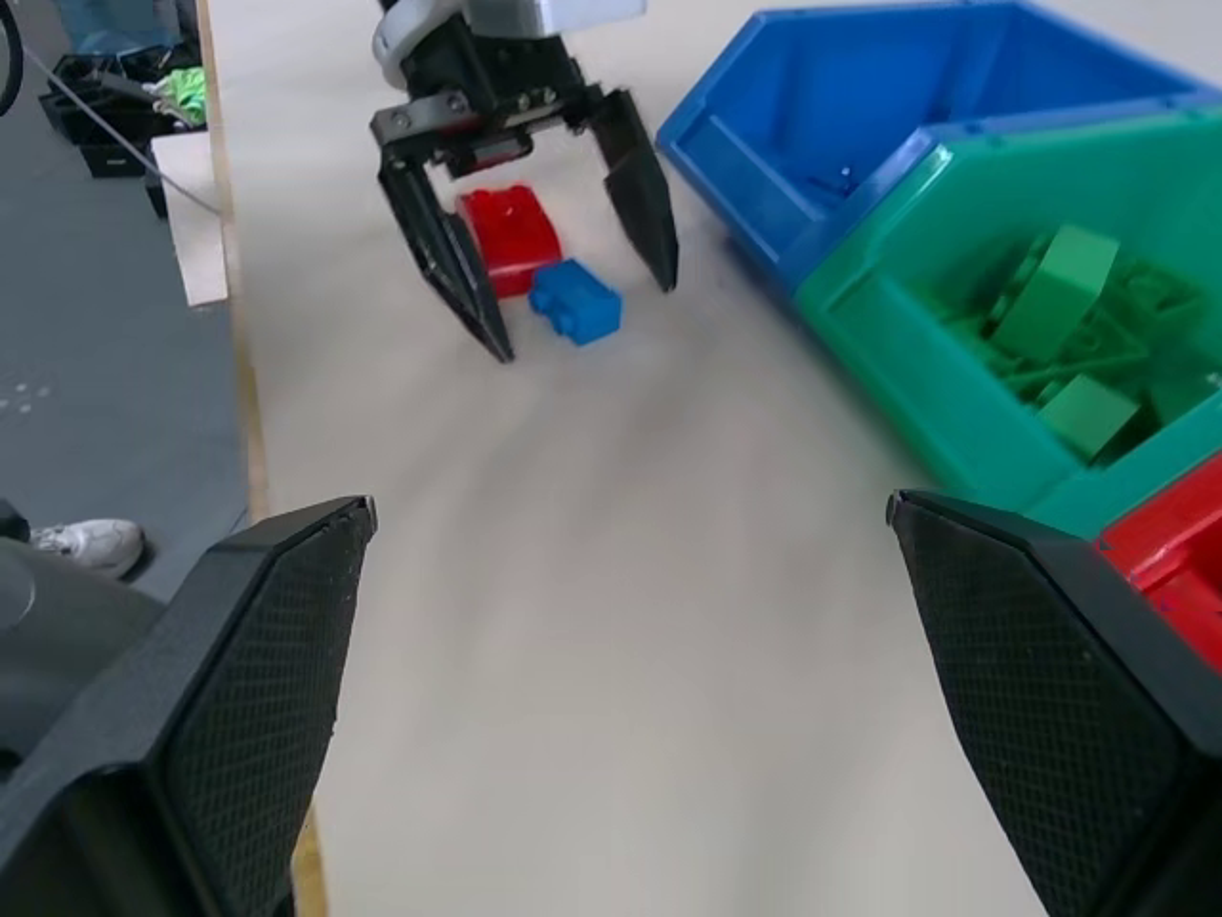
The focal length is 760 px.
<question>How far does the blue block at (583, 310) extend at its longest?
a. 0.036 m b. 0.063 m</question>
<answer>a.</answer>
<question>Give me the width of the blue block at (583, 310), please.
a. 0.025 m b. 0.015 m</question>
<answer>a.</answer>
<question>How far are the blue block at (583, 310) and the red block at (516, 237) from each other?
a. 0.050 m b. 0.023 m</question>
<answer>a.</answer>
<question>Distance from camera: which is greater, the blue block at (583, 310) or the joined blue bin?
a. the blue block b. the joined blue bin</question>
<answer>b.</answer>
